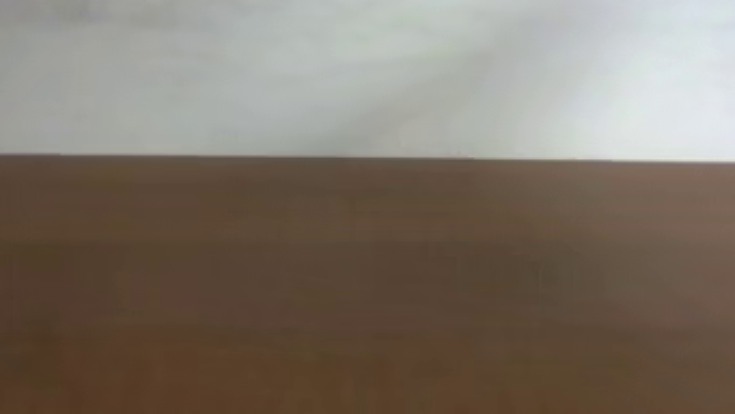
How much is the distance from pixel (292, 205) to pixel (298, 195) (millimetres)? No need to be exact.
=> 19
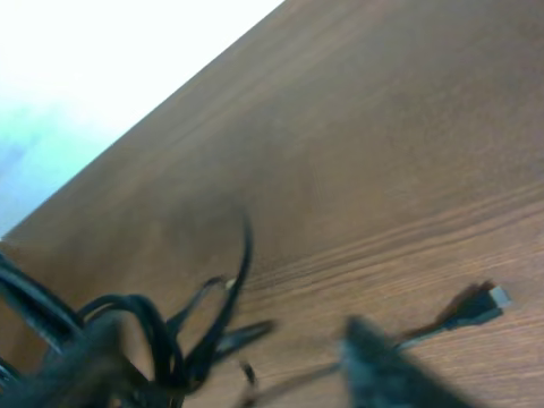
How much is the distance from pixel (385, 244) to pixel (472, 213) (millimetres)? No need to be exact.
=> 75
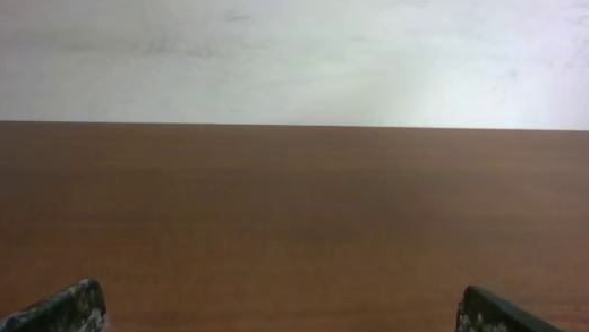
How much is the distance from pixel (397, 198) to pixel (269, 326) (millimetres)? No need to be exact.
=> 237
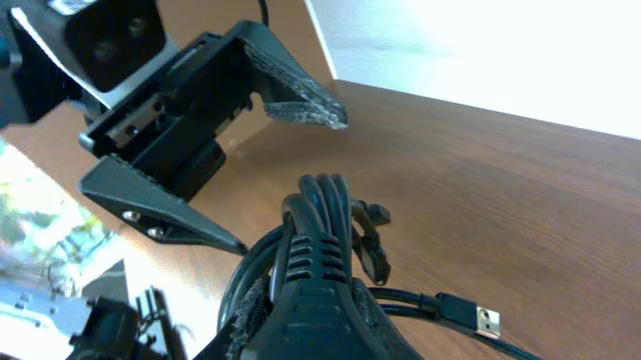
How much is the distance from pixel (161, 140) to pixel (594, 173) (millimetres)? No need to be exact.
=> 579
